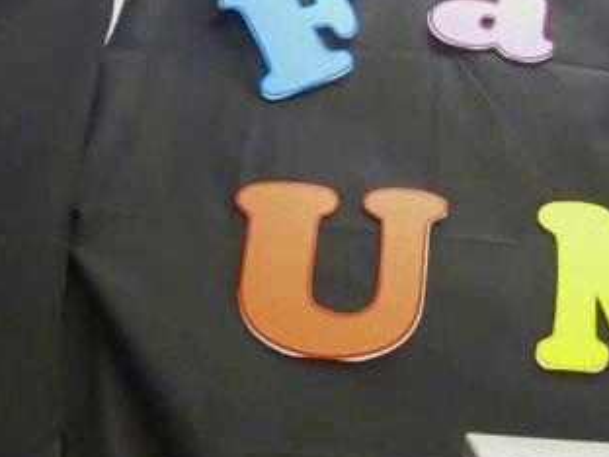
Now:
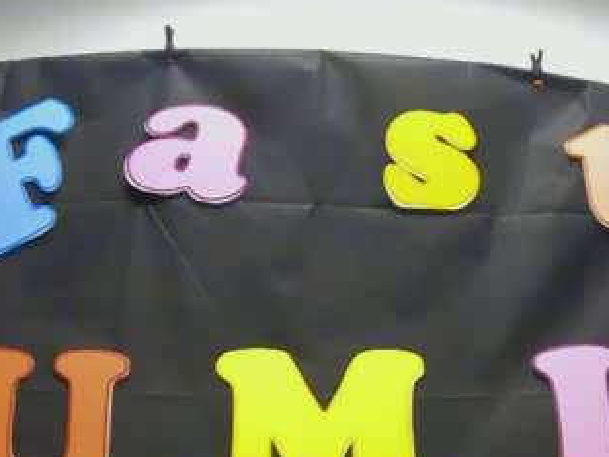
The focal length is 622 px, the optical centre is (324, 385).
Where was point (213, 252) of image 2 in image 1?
[526, 107]
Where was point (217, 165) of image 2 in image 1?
[523, 27]
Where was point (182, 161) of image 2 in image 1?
[487, 20]
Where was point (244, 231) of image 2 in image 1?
[555, 91]
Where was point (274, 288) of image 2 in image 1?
[592, 145]
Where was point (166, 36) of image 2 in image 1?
out of view
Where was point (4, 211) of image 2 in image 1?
[296, 54]
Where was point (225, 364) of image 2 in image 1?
[548, 214]
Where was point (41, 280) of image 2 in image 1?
[342, 121]
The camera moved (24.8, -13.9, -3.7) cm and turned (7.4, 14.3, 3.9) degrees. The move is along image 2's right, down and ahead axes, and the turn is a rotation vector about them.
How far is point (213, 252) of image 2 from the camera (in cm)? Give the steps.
Match in image 1: (526, 107)
Lens distortion: too large to triangulate
Depth ≈ 99.2 cm
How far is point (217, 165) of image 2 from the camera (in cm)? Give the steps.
Match in image 1: (523, 27)
Lens distortion: too large to triangulate
Depth ≈ 101.8 cm
